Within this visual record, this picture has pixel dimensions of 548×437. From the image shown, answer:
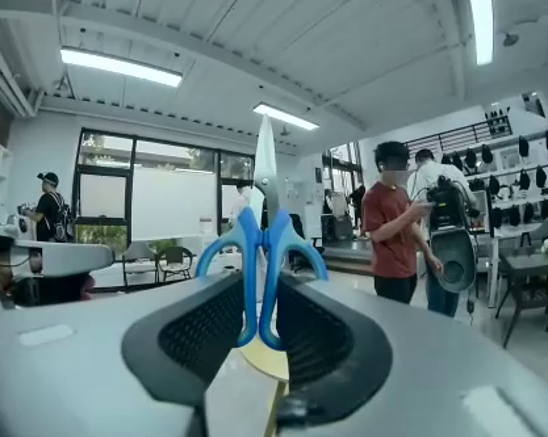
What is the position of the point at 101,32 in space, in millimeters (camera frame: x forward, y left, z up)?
(799, 1427, 1444)

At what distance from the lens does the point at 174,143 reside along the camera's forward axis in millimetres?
3187

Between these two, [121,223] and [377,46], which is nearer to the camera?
[377,46]

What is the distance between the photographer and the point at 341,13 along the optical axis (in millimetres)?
1066

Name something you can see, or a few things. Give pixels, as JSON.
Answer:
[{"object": "scissors", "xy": [264, 238]}]

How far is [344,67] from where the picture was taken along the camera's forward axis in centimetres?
181.8

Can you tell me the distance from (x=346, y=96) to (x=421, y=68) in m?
1.114

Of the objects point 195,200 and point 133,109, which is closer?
point 133,109

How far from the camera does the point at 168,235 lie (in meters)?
3.218

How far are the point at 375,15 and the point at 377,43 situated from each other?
40.3 cm

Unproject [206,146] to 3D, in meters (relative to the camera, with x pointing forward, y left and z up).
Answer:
(3.557, 1.329, 1.397)

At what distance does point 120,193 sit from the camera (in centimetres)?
267.6

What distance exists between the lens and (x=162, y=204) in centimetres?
312.3

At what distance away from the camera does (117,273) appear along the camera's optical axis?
2445 mm

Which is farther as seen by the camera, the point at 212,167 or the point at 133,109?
the point at 212,167

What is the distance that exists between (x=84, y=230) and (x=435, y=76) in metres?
5.651

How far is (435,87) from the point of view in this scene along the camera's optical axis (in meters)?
2.050

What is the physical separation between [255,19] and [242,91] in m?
1.161
